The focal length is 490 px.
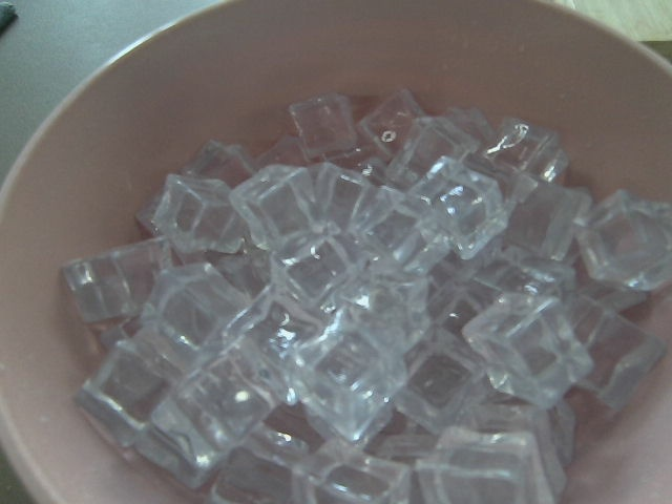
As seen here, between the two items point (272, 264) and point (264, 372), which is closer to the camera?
point (264, 372)

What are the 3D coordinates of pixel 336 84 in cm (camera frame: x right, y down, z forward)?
(0.0, -8.0, 22.9)

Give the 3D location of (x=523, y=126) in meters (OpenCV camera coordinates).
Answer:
(0.082, -0.057, 0.215)

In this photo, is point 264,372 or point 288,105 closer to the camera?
point 264,372

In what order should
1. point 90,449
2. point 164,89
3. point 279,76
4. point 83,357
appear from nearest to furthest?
point 90,449 → point 83,357 → point 164,89 → point 279,76

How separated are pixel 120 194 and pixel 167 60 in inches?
2.25

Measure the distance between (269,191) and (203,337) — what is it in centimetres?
6.0

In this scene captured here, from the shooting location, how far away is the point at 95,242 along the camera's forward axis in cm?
18.5

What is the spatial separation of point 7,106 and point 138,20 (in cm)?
11.3

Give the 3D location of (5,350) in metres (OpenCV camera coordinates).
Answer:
(-0.092, 0.026, 0.135)

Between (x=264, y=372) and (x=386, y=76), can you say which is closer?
(x=264, y=372)

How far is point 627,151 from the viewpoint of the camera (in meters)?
0.193

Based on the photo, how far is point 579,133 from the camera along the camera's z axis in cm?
20.5

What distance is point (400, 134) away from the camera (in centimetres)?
22.8

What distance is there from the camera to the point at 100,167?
18.6cm

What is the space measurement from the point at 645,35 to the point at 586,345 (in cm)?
23.3

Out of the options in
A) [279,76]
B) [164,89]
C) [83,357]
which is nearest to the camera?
[83,357]

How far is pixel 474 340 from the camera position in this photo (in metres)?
0.160

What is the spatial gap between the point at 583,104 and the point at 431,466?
6.13 inches

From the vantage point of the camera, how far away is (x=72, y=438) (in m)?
0.134

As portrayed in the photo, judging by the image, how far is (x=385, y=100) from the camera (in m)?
0.231

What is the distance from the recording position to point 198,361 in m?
0.157

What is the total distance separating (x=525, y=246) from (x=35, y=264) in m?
0.175
